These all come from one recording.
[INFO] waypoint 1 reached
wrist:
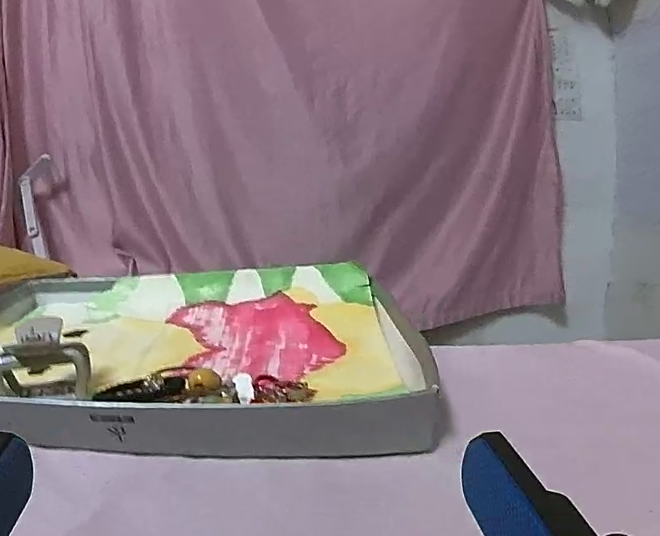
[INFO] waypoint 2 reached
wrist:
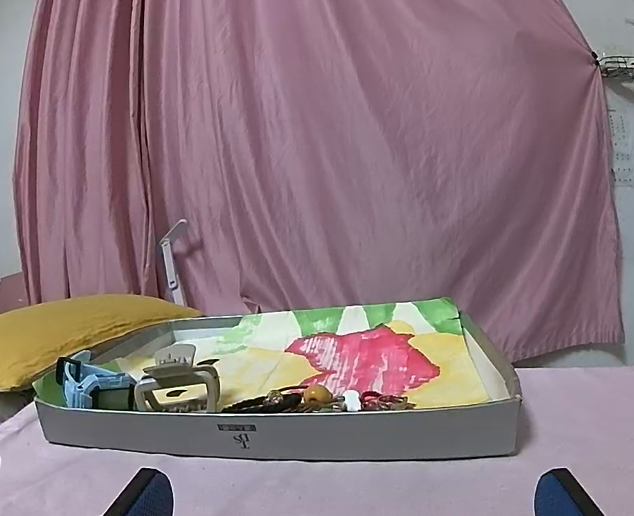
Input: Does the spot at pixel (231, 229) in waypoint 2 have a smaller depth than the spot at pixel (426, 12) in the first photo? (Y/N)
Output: N
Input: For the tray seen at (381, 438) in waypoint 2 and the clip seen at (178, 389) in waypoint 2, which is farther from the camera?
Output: the clip
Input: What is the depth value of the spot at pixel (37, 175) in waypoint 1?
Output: 136 centimetres
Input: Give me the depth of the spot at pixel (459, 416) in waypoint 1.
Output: 29 centimetres
